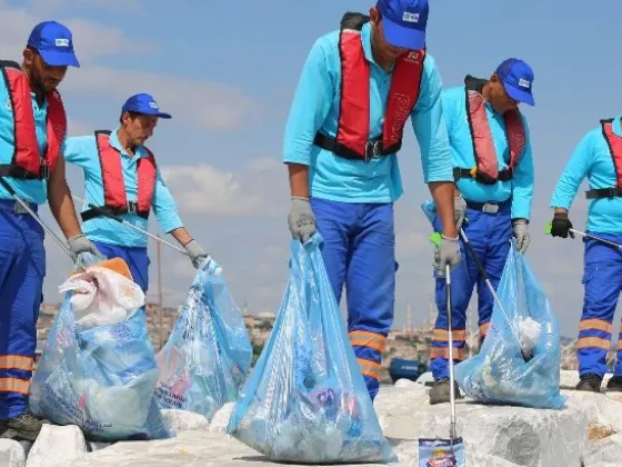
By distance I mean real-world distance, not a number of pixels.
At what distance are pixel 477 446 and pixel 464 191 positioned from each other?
1497mm

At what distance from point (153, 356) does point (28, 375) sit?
53cm

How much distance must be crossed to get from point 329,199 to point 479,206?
90.2 inches

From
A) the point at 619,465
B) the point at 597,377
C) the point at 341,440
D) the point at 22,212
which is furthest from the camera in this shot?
the point at 597,377

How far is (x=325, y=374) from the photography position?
4.43m

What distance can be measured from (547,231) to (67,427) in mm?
3546

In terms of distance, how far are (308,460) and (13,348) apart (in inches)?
62.1

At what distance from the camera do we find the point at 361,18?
4.86 meters

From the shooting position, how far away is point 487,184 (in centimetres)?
693

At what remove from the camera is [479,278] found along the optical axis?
6.97m

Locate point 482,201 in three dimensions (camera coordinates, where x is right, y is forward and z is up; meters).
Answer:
(0.89, 6.92, 0.16)

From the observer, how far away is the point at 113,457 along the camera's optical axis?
4.94m

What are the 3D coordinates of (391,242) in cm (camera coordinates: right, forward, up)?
(30, 493, -3)

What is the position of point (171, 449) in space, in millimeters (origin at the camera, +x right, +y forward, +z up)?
(-537, 5137, -833)

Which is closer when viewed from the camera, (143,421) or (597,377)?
(143,421)

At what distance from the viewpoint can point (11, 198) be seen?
5279mm

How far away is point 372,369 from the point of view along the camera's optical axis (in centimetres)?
488

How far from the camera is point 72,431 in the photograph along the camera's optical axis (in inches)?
212

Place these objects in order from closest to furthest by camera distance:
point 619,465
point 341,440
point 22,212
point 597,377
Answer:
point 341,440 → point 22,212 → point 619,465 → point 597,377

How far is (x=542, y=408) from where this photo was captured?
21.5 feet

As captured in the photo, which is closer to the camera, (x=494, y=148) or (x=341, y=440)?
(x=341, y=440)

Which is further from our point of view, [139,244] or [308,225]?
[139,244]

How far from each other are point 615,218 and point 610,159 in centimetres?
35
